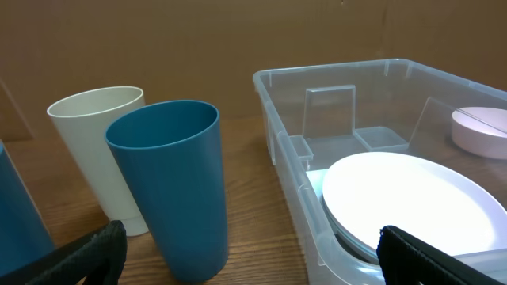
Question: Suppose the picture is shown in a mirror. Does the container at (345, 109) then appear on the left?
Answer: Yes.

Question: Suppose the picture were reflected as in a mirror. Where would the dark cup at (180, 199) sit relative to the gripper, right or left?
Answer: Right.

